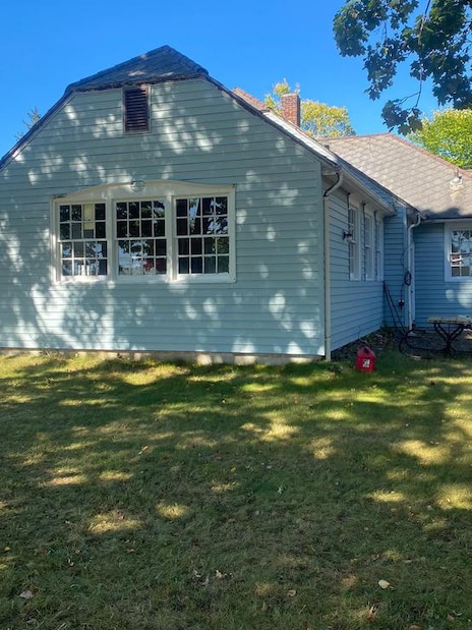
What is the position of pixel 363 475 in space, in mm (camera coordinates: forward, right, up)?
(4549, 1038, -1299)

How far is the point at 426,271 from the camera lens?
48.5ft

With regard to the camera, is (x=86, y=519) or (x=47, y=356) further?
(x=47, y=356)

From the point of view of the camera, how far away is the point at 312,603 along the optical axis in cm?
285

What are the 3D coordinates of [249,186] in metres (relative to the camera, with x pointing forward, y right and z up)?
(8.96, 0.23, 2.10)

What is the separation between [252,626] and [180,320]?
23.3ft

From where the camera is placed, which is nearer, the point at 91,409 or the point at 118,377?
the point at 91,409

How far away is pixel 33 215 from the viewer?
10416 mm

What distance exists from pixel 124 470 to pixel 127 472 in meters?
0.06

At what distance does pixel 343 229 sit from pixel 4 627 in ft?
27.8

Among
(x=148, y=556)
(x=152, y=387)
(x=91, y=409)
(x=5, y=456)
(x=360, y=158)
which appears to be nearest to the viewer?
(x=148, y=556)

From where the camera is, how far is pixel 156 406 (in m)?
7.06

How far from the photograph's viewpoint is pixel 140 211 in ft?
32.0

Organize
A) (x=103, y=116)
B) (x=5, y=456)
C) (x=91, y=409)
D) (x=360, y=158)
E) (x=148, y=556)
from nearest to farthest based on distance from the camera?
(x=148, y=556) < (x=5, y=456) < (x=91, y=409) < (x=103, y=116) < (x=360, y=158)

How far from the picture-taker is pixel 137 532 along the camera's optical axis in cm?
366

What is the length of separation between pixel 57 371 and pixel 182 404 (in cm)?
329

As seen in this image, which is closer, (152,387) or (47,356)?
(152,387)

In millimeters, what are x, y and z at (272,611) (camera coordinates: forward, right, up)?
(2790, 179, -1443)

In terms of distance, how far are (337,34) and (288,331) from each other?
15.8ft

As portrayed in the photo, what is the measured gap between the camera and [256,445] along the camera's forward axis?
543 centimetres

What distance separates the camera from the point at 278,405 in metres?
6.95

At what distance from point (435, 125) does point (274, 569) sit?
35110mm

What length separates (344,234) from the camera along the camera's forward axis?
10069mm
